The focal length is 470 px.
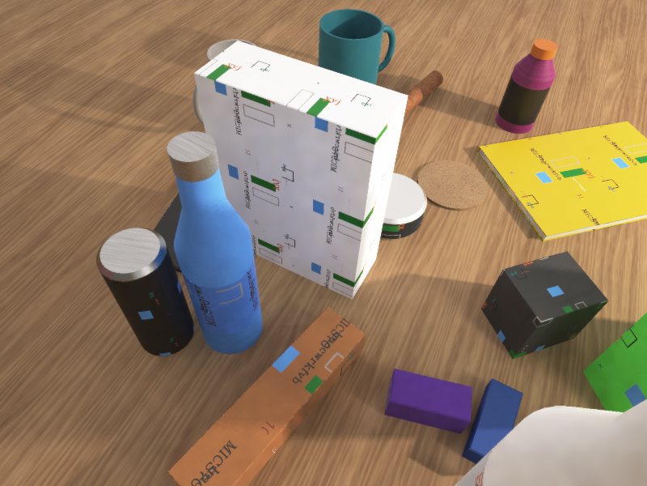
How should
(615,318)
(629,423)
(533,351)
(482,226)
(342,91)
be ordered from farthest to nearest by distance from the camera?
(482,226), (615,318), (533,351), (342,91), (629,423)

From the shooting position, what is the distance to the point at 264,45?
0.831m

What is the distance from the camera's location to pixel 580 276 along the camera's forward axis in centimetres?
44.3

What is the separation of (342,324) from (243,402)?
0.374ft

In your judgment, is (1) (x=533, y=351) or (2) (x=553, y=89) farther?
(2) (x=553, y=89)

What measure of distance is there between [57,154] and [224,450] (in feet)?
1.560

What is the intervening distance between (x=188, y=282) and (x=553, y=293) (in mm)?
321

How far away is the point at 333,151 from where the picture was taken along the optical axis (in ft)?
1.210

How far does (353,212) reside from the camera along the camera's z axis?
407mm

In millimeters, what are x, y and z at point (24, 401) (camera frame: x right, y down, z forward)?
(-268, 142, 425)

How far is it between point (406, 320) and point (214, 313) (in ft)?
0.657

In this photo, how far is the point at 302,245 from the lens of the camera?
0.480 m

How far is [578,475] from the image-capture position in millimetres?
193

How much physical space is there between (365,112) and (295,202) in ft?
0.377

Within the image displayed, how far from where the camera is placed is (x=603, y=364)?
16.98 inches

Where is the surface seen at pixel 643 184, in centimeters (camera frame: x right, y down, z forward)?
(41.9, -7.7, 62.1)

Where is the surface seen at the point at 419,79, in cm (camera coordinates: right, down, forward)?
(15.8, -26.8, 77.9)

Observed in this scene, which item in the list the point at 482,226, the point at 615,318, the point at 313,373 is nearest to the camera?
the point at 313,373

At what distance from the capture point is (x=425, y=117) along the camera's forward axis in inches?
28.11

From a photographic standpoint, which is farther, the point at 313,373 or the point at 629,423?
the point at 313,373

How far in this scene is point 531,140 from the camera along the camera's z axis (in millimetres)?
671

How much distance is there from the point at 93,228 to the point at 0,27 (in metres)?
0.553

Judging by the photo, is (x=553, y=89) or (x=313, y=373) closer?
(x=313, y=373)
